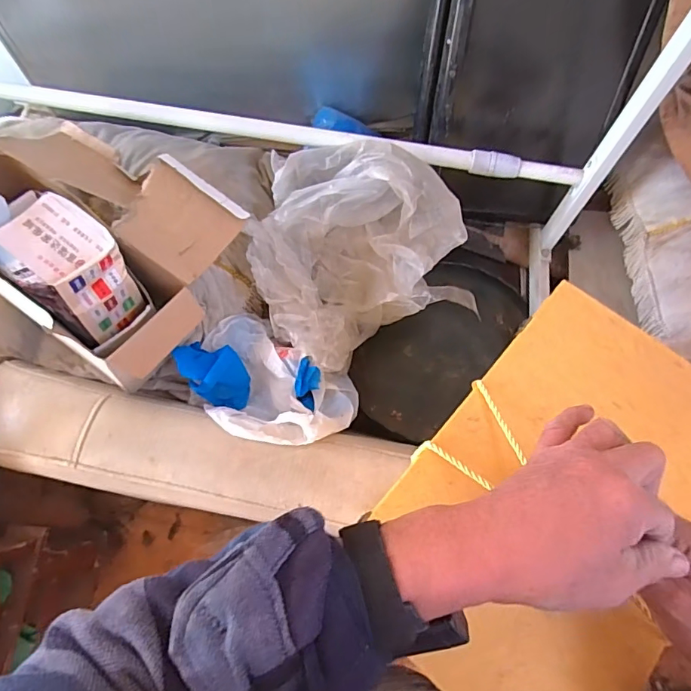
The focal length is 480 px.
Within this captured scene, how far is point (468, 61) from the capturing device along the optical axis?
29.29 inches

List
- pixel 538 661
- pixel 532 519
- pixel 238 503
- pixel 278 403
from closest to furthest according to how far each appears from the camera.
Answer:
pixel 532 519 < pixel 538 661 < pixel 238 503 < pixel 278 403

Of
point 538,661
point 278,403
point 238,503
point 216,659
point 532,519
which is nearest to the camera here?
point 216,659

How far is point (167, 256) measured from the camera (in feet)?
2.275

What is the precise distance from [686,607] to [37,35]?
3.686ft

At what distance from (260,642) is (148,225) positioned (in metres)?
0.614

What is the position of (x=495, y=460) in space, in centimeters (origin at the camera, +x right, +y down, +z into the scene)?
(14.0, 10.7, 44.9)

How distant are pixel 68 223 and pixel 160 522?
971mm

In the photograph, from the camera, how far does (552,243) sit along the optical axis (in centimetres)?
86.2

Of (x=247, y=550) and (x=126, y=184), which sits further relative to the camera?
(x=126, y=184)

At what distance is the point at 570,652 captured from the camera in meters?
0.381

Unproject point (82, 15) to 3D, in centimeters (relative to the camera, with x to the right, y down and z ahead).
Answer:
(-45.1, -56.6, 82.6)

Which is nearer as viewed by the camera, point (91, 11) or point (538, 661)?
point (538, 661)

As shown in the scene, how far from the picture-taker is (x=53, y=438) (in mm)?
677

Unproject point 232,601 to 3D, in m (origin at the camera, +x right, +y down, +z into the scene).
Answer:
(-0.054, 0.122, 0.230)

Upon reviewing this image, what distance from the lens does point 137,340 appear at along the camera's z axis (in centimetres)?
64.1

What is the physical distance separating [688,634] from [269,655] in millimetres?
272

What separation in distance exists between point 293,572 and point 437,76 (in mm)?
774

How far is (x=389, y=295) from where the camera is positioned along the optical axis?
784mm

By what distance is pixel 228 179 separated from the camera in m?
0.850

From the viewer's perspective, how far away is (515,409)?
1.514 feet

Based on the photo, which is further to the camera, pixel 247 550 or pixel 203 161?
pixel 203 161

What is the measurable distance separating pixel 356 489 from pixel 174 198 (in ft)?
1.621
